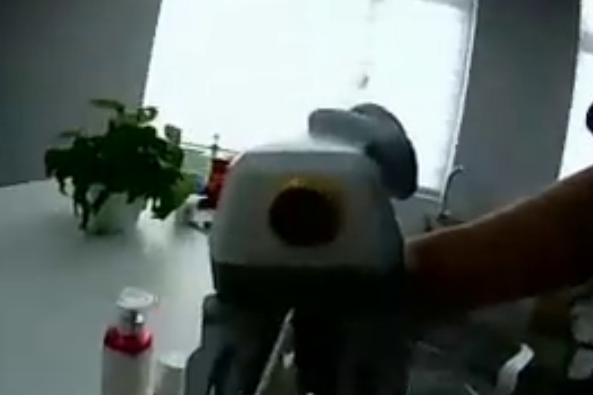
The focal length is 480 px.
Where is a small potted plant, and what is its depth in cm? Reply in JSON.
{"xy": [125, 168], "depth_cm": 110.7}
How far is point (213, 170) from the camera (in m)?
1.871
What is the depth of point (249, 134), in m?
2.640
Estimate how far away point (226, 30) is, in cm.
253.8
